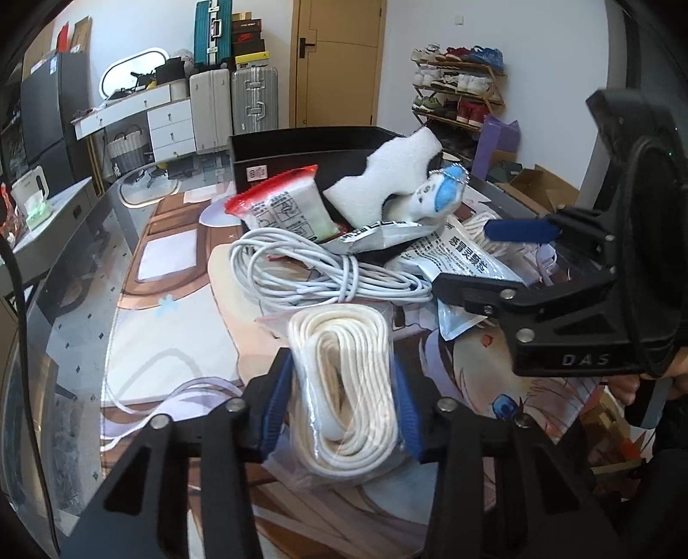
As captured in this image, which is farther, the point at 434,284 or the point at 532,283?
the point at 532,283

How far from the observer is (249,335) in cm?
14.2

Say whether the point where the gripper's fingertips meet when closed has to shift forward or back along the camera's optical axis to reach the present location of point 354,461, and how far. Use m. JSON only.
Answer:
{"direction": "back", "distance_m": 0.049}

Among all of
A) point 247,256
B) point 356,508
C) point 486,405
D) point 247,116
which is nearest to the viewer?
point 356,508

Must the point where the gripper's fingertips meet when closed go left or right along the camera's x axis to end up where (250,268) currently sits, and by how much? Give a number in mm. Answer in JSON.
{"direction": "left", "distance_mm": 53}

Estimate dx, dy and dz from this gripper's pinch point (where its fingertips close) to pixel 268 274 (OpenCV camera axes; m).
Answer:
(-0.044, -0.042, 0.026)

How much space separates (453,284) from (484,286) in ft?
0.060

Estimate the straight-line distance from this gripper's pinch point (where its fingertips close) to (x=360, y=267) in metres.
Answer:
0.058

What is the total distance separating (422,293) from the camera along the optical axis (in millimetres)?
155

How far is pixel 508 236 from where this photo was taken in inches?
6.55

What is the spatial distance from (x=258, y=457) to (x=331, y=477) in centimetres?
3.7

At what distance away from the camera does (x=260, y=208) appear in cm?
15.0

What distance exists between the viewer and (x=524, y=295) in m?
0.095

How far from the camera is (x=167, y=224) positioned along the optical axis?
0.227 m

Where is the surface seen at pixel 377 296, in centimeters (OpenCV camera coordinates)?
(1.9, 0.6, 14.5)

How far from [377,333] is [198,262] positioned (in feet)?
0.489

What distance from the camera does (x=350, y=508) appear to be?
7.9cm

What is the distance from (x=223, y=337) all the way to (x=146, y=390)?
5.7 cm

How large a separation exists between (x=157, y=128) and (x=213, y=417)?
2148 mm

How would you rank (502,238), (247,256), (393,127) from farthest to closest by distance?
(393,127) > (502,238) > (247,256)

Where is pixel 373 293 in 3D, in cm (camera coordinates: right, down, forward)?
(1.7, 0.4, 14.5)

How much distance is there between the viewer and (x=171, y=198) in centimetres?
27.4

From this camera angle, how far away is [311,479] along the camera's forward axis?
0.289 ft

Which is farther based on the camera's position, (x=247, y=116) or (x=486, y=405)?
(x=247, y=116)

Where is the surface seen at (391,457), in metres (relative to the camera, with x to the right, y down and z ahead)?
(0.020, 0.071, 0.091)

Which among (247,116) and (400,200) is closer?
(400,200)

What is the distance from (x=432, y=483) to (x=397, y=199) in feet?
0.556
